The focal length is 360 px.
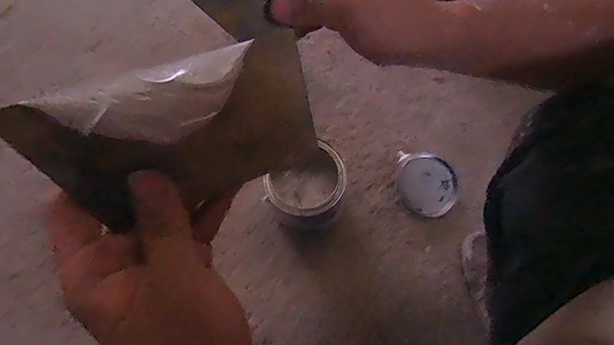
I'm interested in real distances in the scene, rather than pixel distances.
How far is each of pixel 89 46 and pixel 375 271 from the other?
890 millimetres

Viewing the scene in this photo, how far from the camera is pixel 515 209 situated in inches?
17.11

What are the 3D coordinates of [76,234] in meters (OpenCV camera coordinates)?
(-0.109, 0.029, 0.171)

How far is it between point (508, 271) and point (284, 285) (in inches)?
17.31

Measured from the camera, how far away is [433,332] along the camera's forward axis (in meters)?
0.738

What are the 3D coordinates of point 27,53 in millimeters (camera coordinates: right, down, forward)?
(-709, -303, 922)

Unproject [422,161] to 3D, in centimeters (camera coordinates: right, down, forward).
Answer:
(26.2, -2.5, 82.5)

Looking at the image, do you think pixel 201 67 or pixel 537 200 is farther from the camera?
pixel 537 200

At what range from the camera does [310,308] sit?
0.757 m

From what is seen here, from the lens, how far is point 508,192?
43.2 cm

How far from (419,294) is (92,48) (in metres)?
0.978

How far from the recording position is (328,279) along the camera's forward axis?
2.581 feet

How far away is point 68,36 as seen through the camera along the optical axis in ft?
3.058

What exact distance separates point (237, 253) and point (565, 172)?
594mm

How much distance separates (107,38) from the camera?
0.919 metres

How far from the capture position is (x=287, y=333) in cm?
73.1

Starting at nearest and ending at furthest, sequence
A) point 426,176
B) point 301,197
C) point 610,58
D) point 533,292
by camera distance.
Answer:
point 610,58, point 533,292, point 301,197, point 426,176

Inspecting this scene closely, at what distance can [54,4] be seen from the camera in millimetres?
960

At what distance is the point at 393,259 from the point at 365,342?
18.1cm

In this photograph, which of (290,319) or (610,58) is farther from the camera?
(290,319)

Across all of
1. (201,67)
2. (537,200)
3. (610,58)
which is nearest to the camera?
(201,67)

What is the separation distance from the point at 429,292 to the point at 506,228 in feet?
1.202
